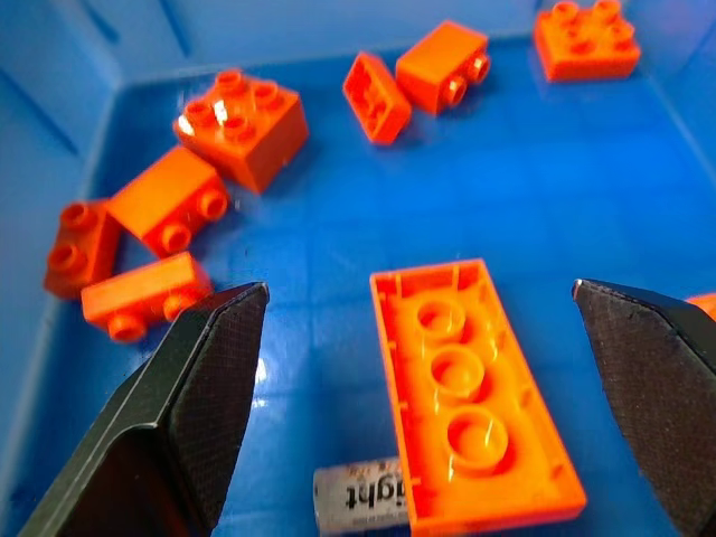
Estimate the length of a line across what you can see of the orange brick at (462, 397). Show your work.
True size ≈ 3.2 cm
Endpoints: (393, 409), (536, 386)
Size in the image = √((536 − 393)² + (409 − 386)²) = 145 px
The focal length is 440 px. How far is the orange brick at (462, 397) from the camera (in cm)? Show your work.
Distance from the camera = focal length × true size ÷ size in the image = 440 × 3.2 ÷ 145 = 9.7 cm
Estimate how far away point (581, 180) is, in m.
0.146
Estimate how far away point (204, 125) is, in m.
0.146
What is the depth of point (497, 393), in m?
0.104
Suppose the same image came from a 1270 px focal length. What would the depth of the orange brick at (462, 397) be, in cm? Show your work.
Distance from the camera = focal length × true size ÷ size in the image = 1270 × 3.2 ÷ 145 = 28.0 cm
